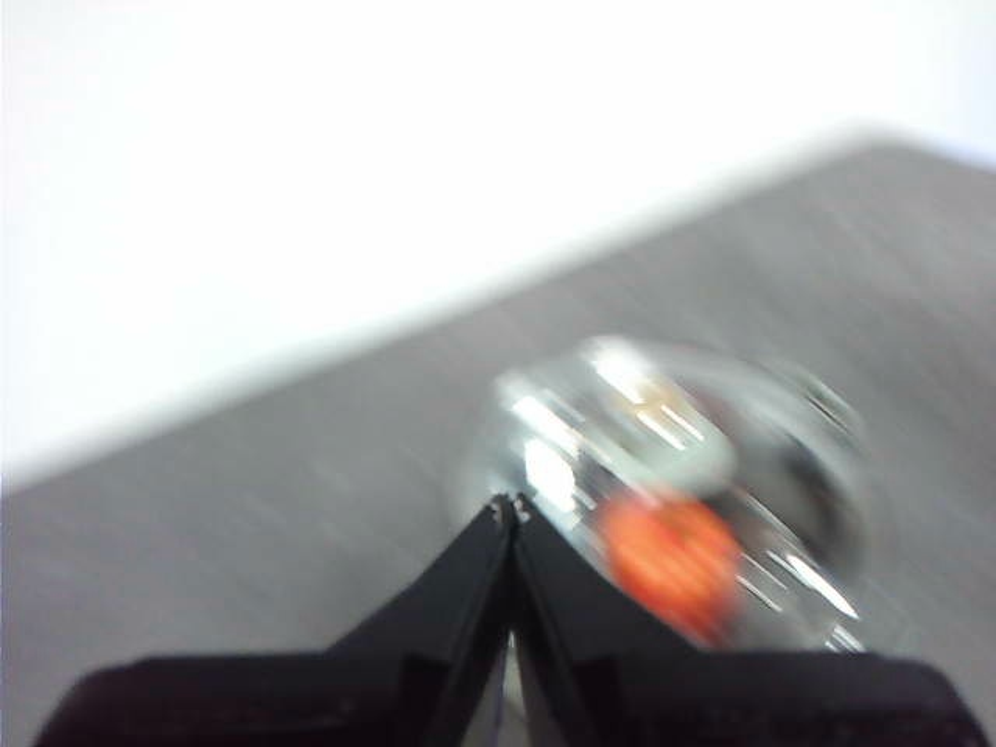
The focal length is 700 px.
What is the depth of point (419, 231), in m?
0.837
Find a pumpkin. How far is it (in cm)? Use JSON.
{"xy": [671, 557], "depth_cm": 42.4}
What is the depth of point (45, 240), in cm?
65.5
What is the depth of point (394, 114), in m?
0.756
